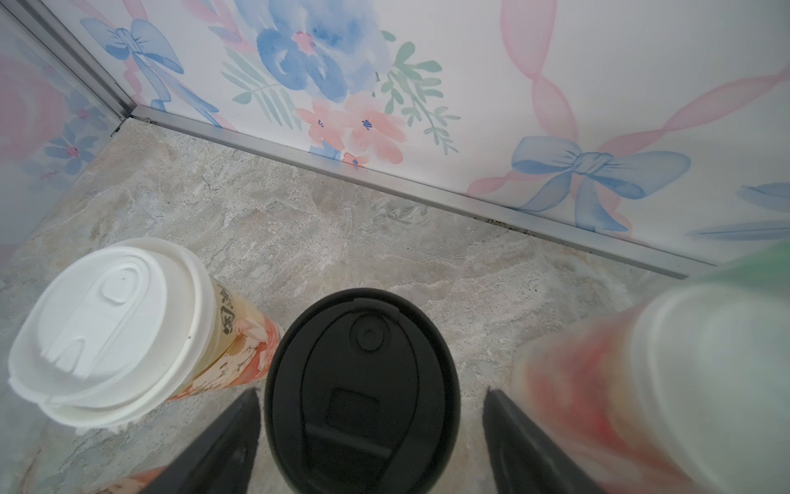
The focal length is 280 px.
If a box is put right beside the white-lidded cup located at (112, 334) on its right-hand side in the picture, is it horizontally closer to the black-lidded cup located at (363, 342) than the white-lidded cup located at (112, 334) is?
[a] no [b] yes
b
In a swap of the black-lidded cup located at (363, 342) and the white-lidded cup located at (112, 334), is the black-lidded cup located at (363, 342)'s trip across the image toward the right or left?
[a] right [b] left
b
